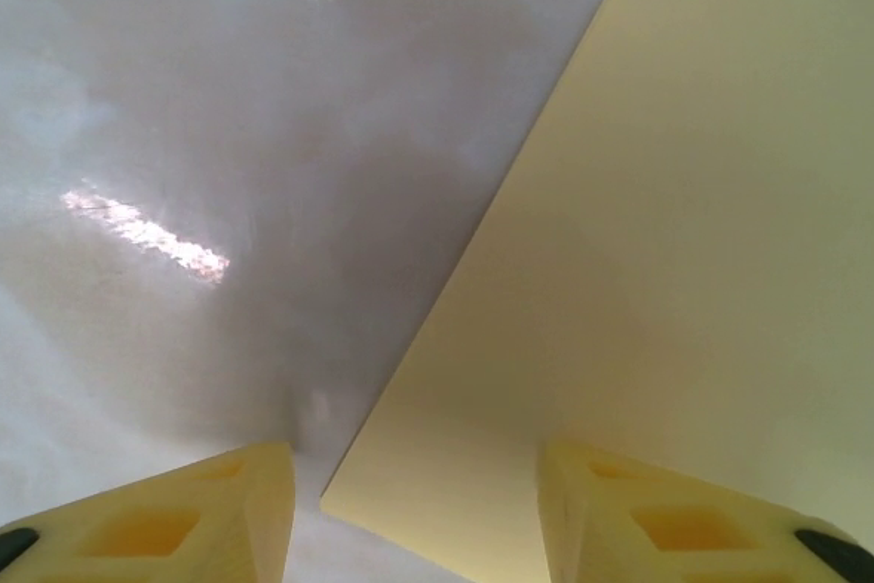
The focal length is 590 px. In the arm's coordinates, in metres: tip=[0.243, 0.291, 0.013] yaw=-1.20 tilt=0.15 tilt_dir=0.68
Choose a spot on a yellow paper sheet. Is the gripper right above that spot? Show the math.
Yellow paper sheet: at (667, 294)
Going straight down, the gripper lands at: (419, 450)
Offset right in the picture ≈ 0.036 m
Offset up in the picture ≈ 0.029 m
Picture right, in the arm's axes = (cos(yaw), sin(yaw)) = (cos(-1.20), sin(-1.20)) = (0.362, -0.932)
Picture up, in the arm's axes = (-sin(yaw), cos(yaw)) = (0.932, 0.362)
Move = offset right × picture right + offset up × picture up = 0.036 × (0.362, -0.932) + 0.029 × (0.932, 0.362) = (0.040, -0.023) m
Goal = tip + move = (0.243, 0.291) + (0.040, -0.023) = (0.283, 0.268) m
Length of the move = √(0.040² + (-0.023)²) = 0.046 m
Lined up (within 0.02 m)? 0.046 ≥ 0.02, so no
